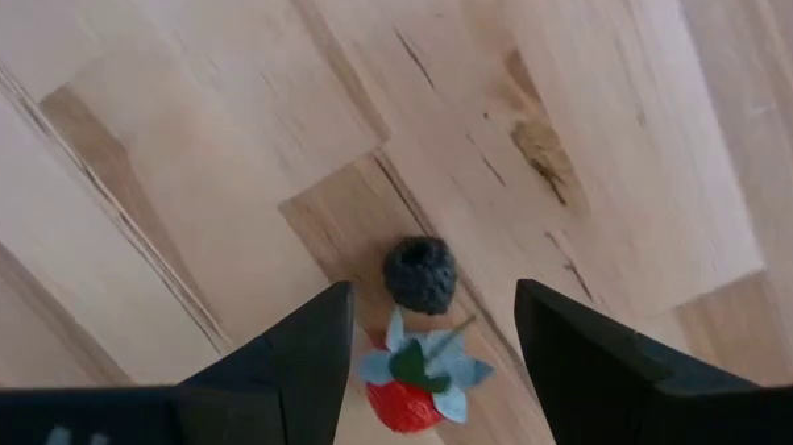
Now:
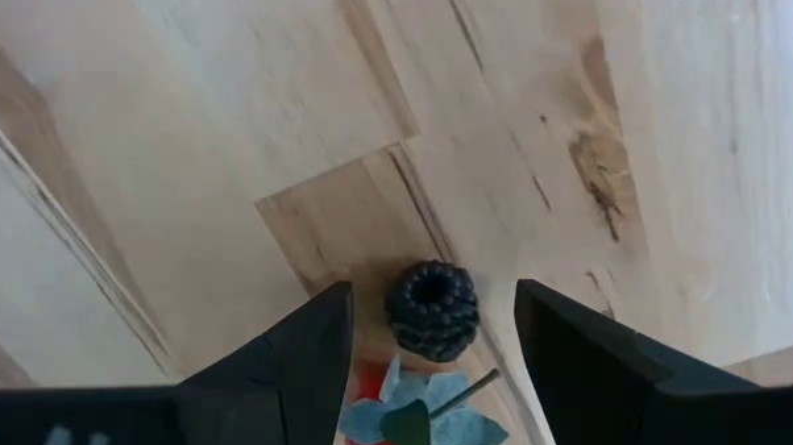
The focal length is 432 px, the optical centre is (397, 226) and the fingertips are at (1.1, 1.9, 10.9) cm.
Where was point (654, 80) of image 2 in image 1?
[564, 75]
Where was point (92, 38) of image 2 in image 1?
[154, 99]
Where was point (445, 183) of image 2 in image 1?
[418, 173]
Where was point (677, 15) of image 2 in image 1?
[572, 26]
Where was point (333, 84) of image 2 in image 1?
[325, 110]
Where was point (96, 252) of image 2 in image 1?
[164, 258]
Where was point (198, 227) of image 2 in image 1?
[236, 230]
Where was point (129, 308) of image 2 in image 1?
[189, 301]
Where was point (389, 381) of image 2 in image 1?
[393, 334]
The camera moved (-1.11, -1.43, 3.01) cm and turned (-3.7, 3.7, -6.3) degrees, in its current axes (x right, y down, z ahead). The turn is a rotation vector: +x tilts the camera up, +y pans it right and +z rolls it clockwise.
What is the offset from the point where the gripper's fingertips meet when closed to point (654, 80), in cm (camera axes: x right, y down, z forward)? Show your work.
In image 1: (564, 75)
Lens distortion: small
With the camera's turn undone = (564, 75) rotated by (3.7, -3.7, 6.3) degrees = (553, 65)
Shift in x = 553 - 654 = -101 px
Pixels from centre = 553 - 397 = 156 px
Depth = (focal length * move right - pixels from centre * move ahead) / shift = (432 * (-1.11) - 156 * 3.01) / (-101) = (-479.52 - 469.56) / (-101) = -949.08 / (-101) = 9.4 cm
Right of the camera = (x - centre x) * depth / focal length = (654 - 397) * 9.4 / 432 = 5.6 cm
Down from the camera = (y - centre y) * depth / focal length = (80 - 226) * 9.4 / 432 = -3.2 cm
Offset = (right, down, depth) - fingertips = (5.6, -3.2, 9.4) - (1.1, 1.9, 10.9) = (4.5, -5.1, -1.5) cm
Would the fingertips close on that exact spot? no
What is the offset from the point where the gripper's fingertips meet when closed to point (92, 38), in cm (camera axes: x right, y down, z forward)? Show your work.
In image 1: (154, 99)
Lens distortion: small
With the camera's turn undone = (154, 99) rotated by (3.7, -3.7, 6.3) degrees = (128, 33)
Shift in x = 128 - 92 = 36 px
Pixels from centre = 128 - 397 = -269 px
Depth = (focal length * move right - pixels from centre * move ahead) / shift = (432 * (-1.11) - (-269) * 3.01) / 36 = (-479.52 - (-809.69)) / 36 = 330.17 / 36 = 9.2 cm
Right of the camera ~ -6.6 cm
Down from the camera ~ -4.1 cm
Offset = (right, down, depth) - fingertips = (-6.6, -4.1, 9.2) - (1.1, 1.9, 10.9) = (-7.7, -6.0, -1.7) cm
Would the fingertips close on that exact spot? no
